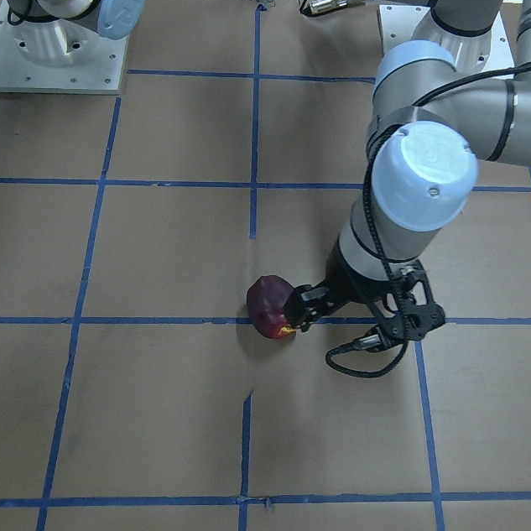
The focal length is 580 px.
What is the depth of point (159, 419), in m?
0.777
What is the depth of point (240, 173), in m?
0.983
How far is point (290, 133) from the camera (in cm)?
103.0
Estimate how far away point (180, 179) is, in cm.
97.1
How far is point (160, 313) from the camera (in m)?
0.852
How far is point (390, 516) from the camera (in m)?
0.733
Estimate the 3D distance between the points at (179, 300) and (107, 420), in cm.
19.0
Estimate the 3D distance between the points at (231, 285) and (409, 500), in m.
0.381
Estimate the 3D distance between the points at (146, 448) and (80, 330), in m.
0.195
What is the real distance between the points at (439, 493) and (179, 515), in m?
0.329
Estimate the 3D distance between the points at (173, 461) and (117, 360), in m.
0.161
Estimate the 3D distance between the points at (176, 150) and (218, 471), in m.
0.523
